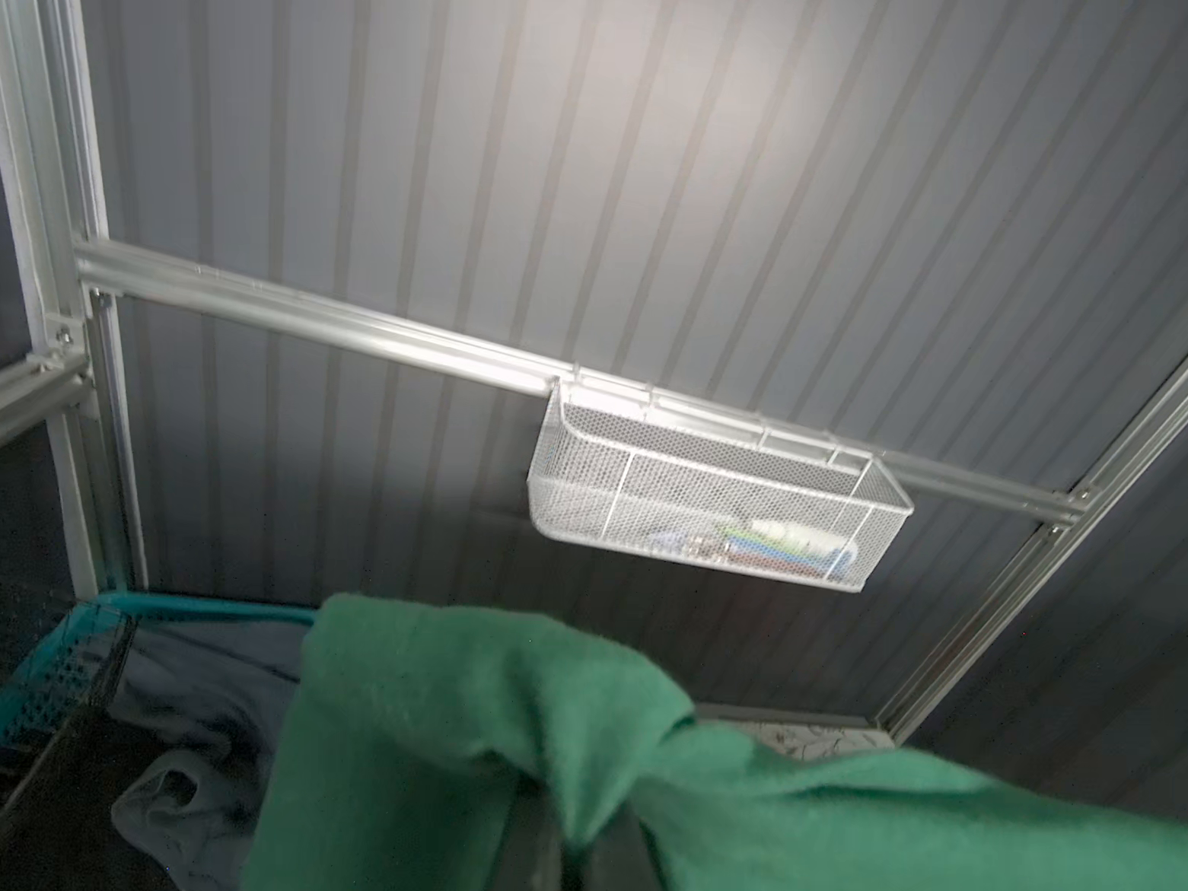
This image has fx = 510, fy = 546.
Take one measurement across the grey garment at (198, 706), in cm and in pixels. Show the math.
Real span: about 20.6 cm
Edges: (155, 858), (223, 623)
Span in the image = sqrt((223 - 155)^2 + (858 - 623)^2) = 245 px
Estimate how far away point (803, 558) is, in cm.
56.5
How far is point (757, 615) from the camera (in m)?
0.774
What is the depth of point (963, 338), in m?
0.580
